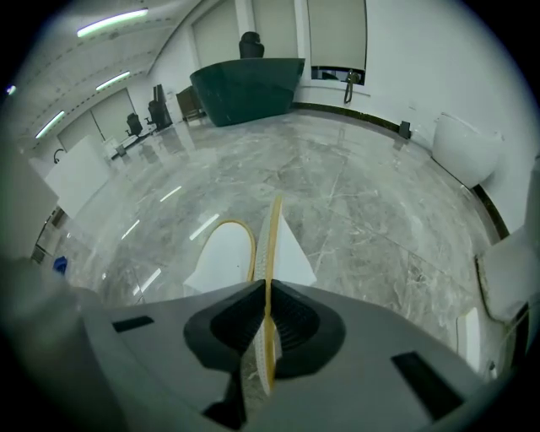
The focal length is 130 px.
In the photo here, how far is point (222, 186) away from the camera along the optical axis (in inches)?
13.71

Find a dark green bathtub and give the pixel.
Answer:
(249, 89)

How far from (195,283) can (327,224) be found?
0.877 feet

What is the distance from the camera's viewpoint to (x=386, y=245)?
19.6 cm

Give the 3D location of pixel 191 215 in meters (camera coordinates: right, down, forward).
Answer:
(-0.192, -0.007, 0.284)

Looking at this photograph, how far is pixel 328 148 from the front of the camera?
18.90 inches

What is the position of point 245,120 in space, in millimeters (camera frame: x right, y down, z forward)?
(-210, -862, 940)

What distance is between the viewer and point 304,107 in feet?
4.647

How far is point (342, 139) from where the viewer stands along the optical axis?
22.11 inches

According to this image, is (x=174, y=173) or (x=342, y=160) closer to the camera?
(x=342, y=160)

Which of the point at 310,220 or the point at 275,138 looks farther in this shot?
the point at 275,138

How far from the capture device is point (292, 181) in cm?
33.4

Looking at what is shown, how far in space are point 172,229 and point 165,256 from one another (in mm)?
73

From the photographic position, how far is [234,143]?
589 mm

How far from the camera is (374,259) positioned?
18.5 centimetres

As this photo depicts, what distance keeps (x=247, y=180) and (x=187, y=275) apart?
280 mm

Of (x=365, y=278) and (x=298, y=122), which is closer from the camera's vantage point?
(x=365, y=278)

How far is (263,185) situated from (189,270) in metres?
0.262
